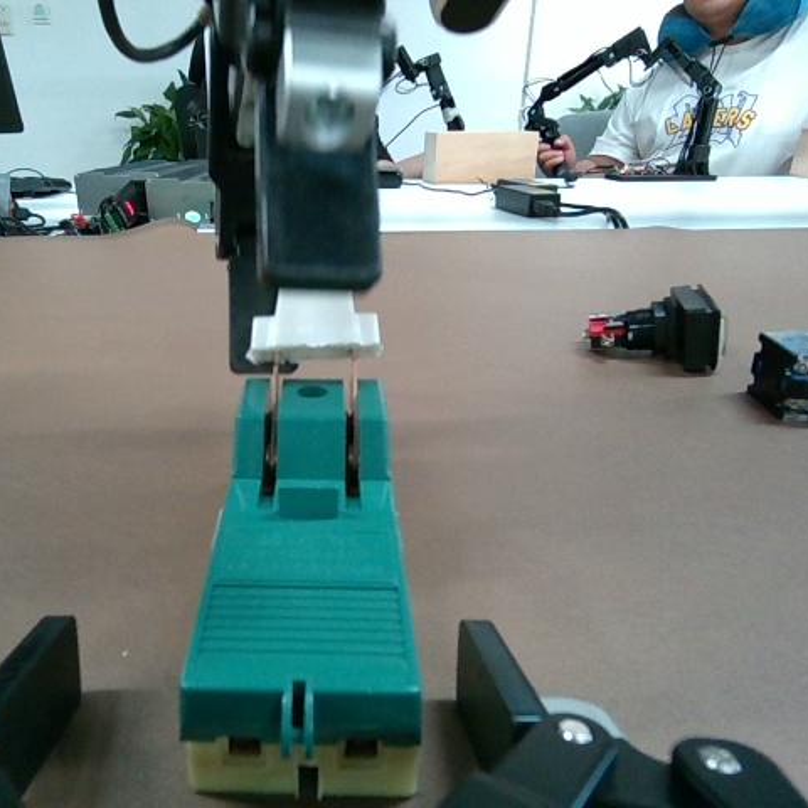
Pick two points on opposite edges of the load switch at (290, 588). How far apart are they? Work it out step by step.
True size ≈ 4.2 cm
Endpoints: (204, 588), (406, 588)
Size in pixels = 406 − 204 = 202 px
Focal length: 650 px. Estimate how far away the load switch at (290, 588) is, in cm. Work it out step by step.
Depth = focal length × true size / size in pixels = 650 × 4.2 / 202 = 13.5 cm
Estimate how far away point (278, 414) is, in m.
0.176
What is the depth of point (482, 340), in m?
0.375
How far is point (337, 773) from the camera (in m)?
0.122
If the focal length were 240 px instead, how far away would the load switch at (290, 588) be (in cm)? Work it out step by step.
Depth = focal length × true size / size in pixels = 240 × 4.2 / 202 = 5.0 cm
